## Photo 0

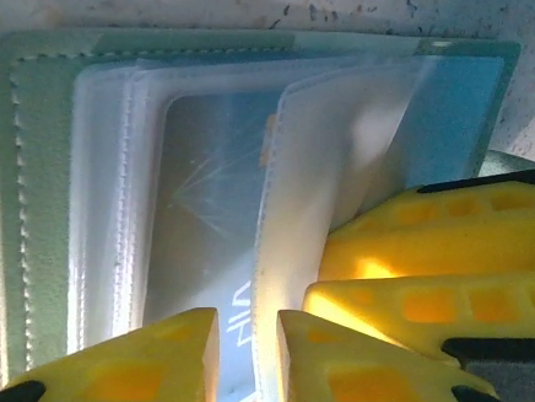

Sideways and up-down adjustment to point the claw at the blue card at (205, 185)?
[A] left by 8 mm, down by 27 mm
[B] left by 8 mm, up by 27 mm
B

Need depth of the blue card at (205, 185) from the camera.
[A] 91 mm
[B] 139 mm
A

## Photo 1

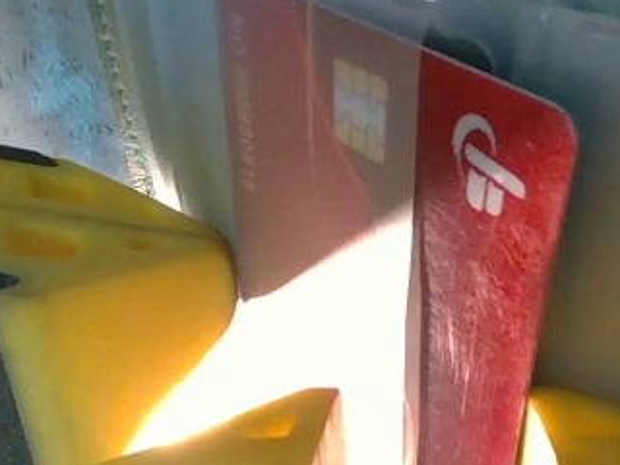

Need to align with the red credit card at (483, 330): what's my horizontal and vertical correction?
Right by 6 mm, up by 15 mm.

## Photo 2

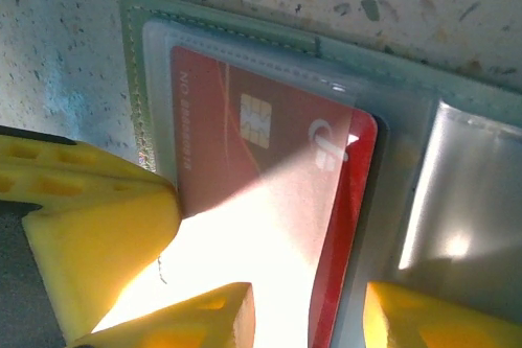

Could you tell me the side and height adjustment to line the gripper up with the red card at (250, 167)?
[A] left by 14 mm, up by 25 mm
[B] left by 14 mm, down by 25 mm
A

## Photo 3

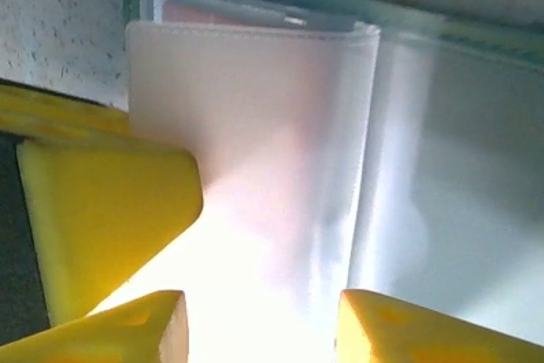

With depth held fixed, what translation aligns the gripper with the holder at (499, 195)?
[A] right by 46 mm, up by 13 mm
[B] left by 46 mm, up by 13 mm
A

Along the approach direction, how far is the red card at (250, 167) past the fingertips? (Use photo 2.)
17 mm.

